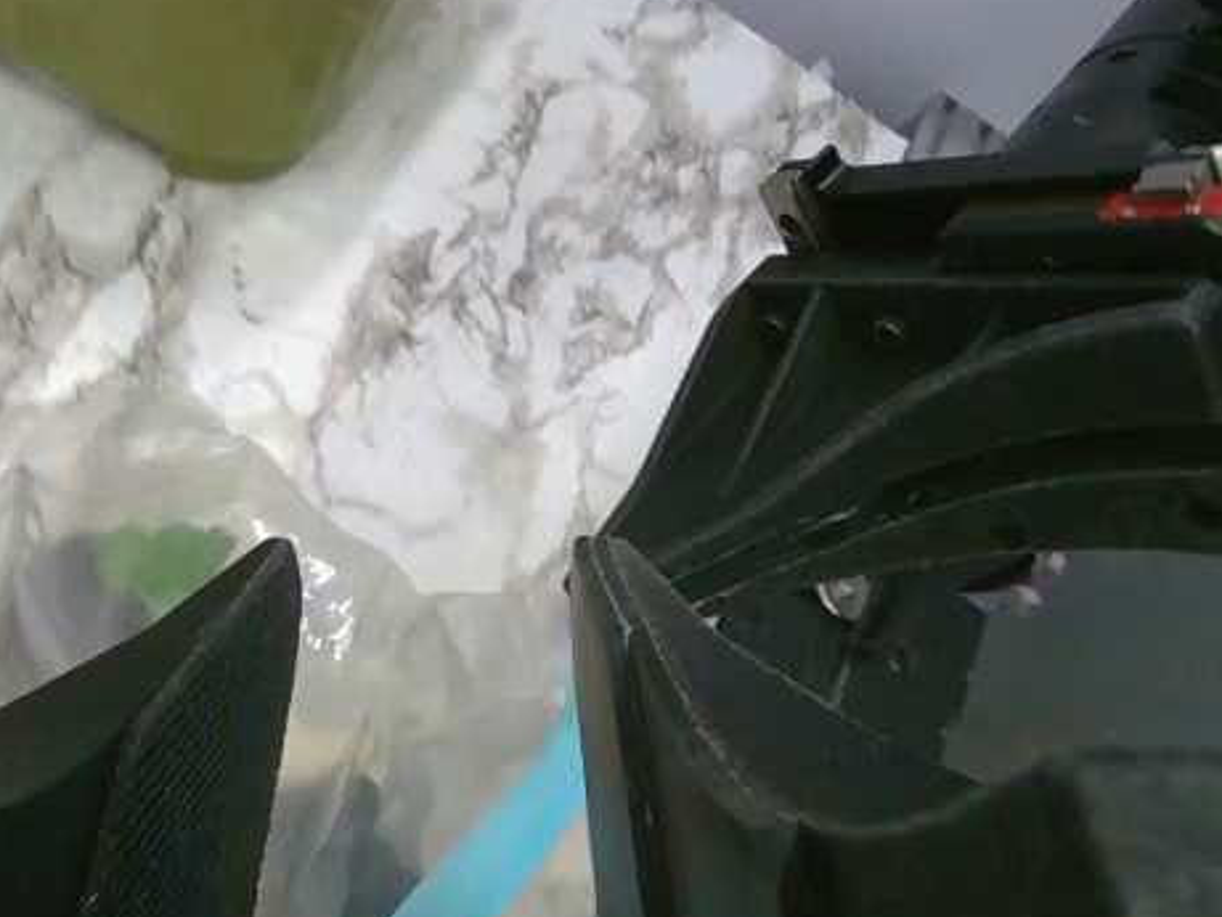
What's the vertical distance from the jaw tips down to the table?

0.293 m.

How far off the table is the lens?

0.425 m.

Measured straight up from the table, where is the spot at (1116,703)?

0.000 m.

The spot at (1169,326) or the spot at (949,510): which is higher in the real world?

The spot at (1169,326).

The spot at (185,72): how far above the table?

0.075 m.

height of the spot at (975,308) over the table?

0.300 m.

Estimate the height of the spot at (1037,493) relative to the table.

0.290 m.

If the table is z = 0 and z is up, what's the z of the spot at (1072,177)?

0.322 m.

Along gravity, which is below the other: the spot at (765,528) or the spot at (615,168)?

The spot at (615,168).

